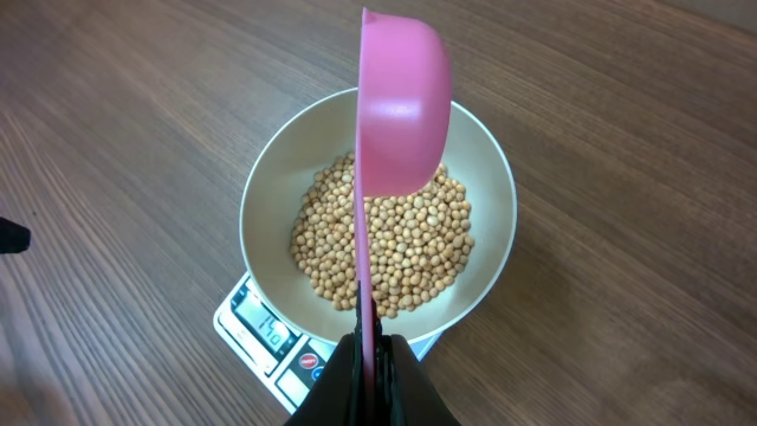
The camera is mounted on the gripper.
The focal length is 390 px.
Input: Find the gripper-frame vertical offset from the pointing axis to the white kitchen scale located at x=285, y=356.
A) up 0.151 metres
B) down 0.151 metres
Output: B)
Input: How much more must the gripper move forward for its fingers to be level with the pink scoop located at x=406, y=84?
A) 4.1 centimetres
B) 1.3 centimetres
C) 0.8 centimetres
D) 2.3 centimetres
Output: A)
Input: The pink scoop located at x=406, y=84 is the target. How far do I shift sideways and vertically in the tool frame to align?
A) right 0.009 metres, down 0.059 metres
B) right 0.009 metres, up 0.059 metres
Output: B)
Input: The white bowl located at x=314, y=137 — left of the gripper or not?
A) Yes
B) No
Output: A)
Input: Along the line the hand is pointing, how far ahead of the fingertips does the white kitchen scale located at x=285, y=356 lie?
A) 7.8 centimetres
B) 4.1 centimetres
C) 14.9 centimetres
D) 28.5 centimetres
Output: C)
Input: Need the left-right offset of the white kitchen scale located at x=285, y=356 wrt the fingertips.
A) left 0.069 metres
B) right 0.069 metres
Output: A)
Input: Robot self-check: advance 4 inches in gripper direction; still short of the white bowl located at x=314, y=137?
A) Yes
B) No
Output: A)
